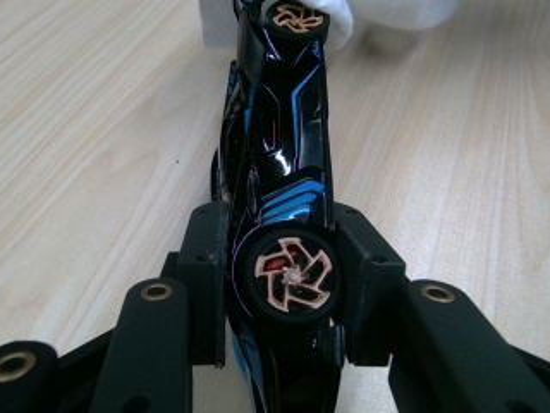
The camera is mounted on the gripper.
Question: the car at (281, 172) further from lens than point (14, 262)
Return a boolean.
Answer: false

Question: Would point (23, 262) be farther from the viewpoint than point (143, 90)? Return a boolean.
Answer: false

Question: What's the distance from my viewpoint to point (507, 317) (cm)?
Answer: 14.3

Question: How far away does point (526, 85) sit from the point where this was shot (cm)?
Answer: 20.4

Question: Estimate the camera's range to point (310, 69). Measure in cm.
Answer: 9.3

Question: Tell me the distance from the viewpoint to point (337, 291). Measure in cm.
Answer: 7.2

